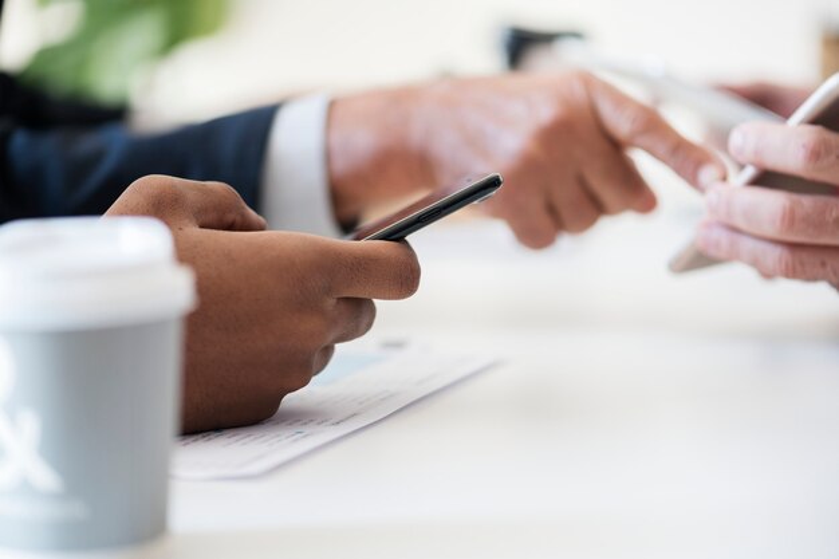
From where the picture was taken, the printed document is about 91.1 centimeters away.
